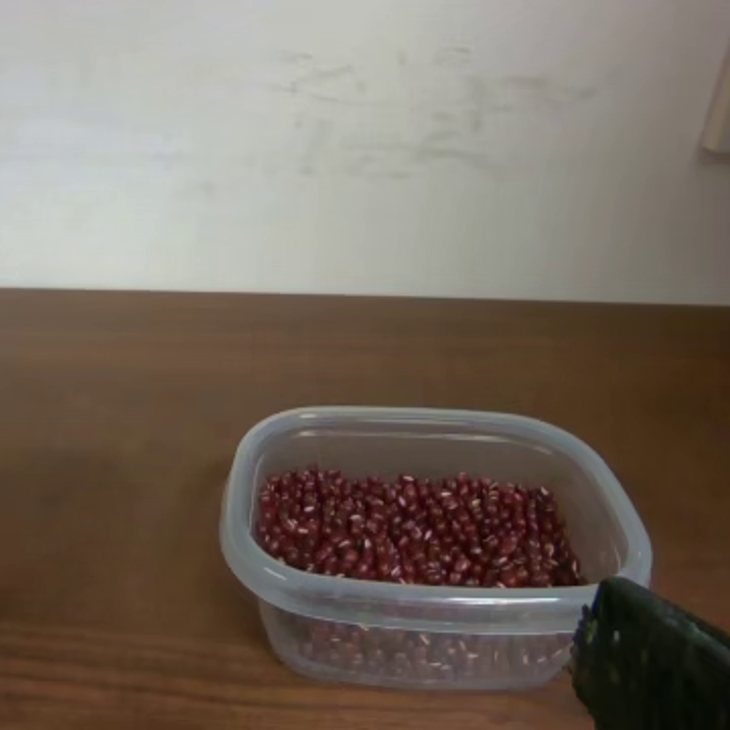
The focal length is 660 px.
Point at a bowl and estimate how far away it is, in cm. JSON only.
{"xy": [390, 635], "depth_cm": 23.7}
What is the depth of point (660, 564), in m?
0.329
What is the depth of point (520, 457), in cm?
30.8
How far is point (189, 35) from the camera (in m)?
0.528
